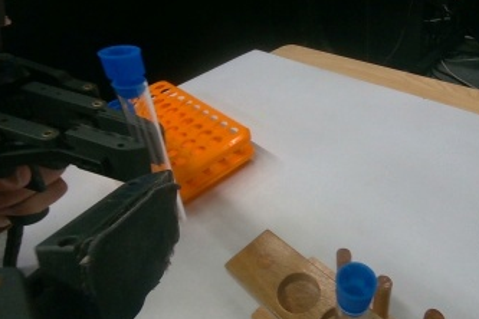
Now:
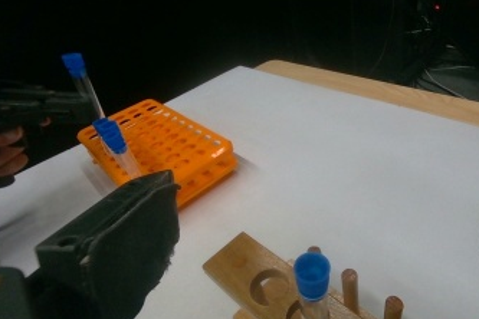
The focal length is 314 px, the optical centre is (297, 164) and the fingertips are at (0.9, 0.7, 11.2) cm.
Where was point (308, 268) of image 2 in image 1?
[351, 281]
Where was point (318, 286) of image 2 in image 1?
[362, 302]
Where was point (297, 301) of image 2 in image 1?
[330, 310]
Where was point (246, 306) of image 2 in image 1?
[273, 311]
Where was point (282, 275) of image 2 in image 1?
[312, 279]
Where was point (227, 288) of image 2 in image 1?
[253, 291]
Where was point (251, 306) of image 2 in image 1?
[279, 313]
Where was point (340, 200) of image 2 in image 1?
[362, 196]
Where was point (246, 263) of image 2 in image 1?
[272, 264]
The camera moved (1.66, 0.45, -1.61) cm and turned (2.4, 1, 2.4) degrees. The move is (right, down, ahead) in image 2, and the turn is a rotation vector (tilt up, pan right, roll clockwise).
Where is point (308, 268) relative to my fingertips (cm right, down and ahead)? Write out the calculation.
In image 1: (351, 281)
Lens distortion: small
With the camera's turn undone = (351, 281) rotated by (-2.4, -1, -2.4) degrees = (351, 294)
Parallax in x = 351 - 308 = 43 px
Pixels from centre = 351 - 297 = 54 px
Depth = (focal length · move right - pixels from centre · move ahead) / parallax = (314 · 1.66 - 54 · (-1.61)) / 43 = (521.24 - (-86.94)) / 43 = 608.18 / 43 = 14.1 cm
Right of the camera = (x - centre x) · depth / focal length = (308 - 297) · 14.1 / 314 = 0.5 cm
Down from the camera = (y - centre y) · depth / focal length = (268 - 164) · 14.1 / 314 = 4.7 cm
Offset = (right, down, depth) - fingertips = (0.5, 4.7, 14.1) - (0.9, 0.7, 11.2) = (-0.4, 4.0, 2.9) cm
Would the fingertips close on that exact spot? no
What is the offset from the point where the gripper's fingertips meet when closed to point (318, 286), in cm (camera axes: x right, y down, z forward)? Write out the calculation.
In image 1: (362, 302)
Lens distortion: small
With the camera's turn undone = (362, 302) rotated by (-2.4, -1, -2.4) degrees = (364, 315)
Parallax in x = 364 - 318 = 46 px
Pixels from centre = 364 - 297 = 67 px
Depth = (focal length · move right - pixels from centre · move ahead) / parallax = (314 · 1.66 - 67 · (-1.61)) / 46 = (521.24 - (-107.87)) / 46 = 629.11 / 46 = 13.7 cm
Right of the camera = (x - centre x) · depth / focal length = (318 - 297) · 13.7 / 314 = 0.9 cm
Down from the camera = (y - centre y) · depth / focal length = (286 - 164) · 13.7 / 314 = 5.3 cm
Offset = (right, down, depth) - fingertips = (0.9, 5.3, 13.7) - (0.9, 0.7, 11.2) = (0.0, 4.6, 2.5) cm
Would the fingertips close on that exact spot? no
